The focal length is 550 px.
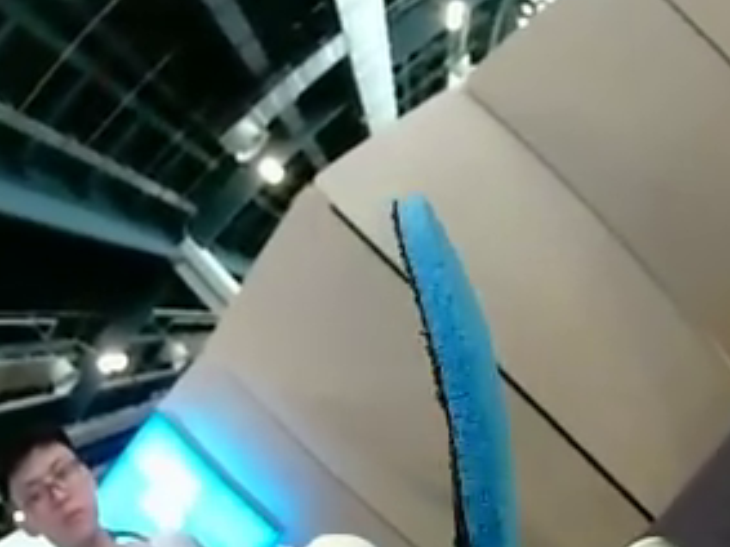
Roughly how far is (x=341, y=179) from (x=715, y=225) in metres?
1.33

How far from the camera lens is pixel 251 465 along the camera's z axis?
1.96 metres

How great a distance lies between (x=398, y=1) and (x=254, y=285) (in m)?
5.89

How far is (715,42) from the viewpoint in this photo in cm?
158.0

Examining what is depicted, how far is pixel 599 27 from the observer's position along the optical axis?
173.2 cm

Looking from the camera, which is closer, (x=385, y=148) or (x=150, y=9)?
(x=385, y=148)

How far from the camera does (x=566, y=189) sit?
187.5cm

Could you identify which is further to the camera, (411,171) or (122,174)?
(122,174)

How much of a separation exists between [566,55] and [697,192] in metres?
0.70

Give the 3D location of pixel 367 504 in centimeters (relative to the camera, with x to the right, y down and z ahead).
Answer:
(-1.5, 85.4, 191.5)

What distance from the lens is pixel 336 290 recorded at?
1.74 meters

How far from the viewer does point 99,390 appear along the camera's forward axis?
7.04m

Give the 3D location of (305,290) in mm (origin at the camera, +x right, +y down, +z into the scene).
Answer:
(-195, 51, 1788)

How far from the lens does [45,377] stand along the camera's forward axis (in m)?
6.75

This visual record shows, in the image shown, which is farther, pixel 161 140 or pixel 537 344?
pixel 161 140

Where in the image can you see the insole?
(465, 419)

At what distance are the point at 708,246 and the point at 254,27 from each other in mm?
5672

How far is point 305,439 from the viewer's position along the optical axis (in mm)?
1952
